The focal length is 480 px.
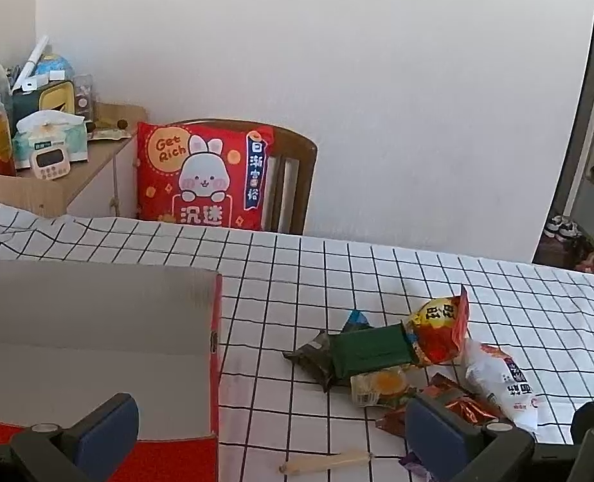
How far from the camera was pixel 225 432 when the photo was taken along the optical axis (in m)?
0.420

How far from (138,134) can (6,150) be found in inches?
18.12

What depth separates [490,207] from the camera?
1435 mm

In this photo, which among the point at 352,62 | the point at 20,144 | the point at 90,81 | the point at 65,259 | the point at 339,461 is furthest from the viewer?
the point at 352,62

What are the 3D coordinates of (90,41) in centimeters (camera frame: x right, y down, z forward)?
(-56.3, -57.0, 117.6)

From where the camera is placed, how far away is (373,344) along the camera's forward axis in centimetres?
48.8

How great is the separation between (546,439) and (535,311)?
0.878 feet

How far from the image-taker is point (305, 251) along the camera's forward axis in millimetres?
743

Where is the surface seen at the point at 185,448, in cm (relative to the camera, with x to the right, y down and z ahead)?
(-7.2, 13.4, 28.6)

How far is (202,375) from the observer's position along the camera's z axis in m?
0.478

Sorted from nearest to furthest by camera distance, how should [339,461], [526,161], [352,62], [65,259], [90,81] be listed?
[339,461], [65,259], [90,81], [352,62], [526,161]

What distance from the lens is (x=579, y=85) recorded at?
4.100 feet

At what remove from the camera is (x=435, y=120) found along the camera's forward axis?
1311 mm

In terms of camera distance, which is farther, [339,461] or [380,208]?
[380,208]

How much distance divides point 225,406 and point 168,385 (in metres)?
0.063

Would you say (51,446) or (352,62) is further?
(352,62)

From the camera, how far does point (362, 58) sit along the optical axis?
1232 millimetres

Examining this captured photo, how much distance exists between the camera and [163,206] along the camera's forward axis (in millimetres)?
1210

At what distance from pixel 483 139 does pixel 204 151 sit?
31.51 inches

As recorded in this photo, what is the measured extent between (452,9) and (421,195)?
1.841 ft

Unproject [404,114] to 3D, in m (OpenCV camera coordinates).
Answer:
(0.302, -0.359, 1.306)

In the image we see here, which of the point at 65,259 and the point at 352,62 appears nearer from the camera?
the point at 65,259

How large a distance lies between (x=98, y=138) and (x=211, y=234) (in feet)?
1.681
